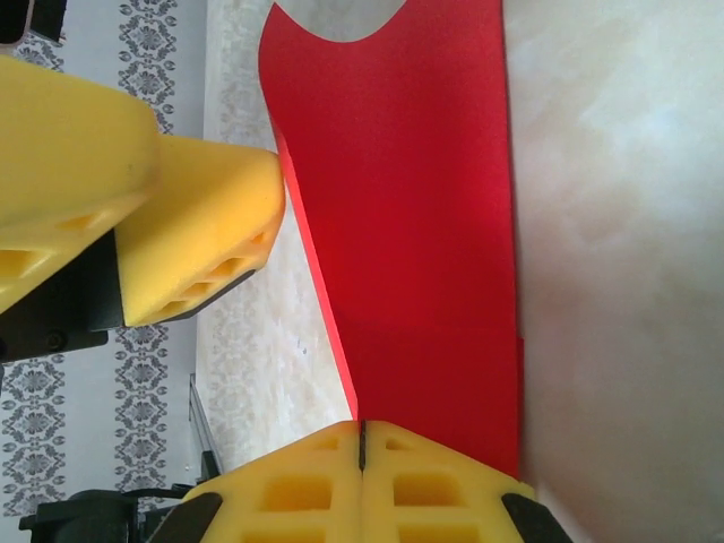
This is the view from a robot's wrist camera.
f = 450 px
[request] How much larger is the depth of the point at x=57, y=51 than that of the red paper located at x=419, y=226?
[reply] About 44.8 centimetres.
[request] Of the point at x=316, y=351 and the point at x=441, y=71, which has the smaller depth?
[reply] The point at x=441, y=71.
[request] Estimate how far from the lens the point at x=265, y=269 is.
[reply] About 29.3 centimetres.
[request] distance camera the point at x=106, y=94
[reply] About 6.6 centimetres.
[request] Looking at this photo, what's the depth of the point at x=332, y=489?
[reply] About 6.6 centimetres.
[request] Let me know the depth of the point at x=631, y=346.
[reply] About 7.5 centimetres.
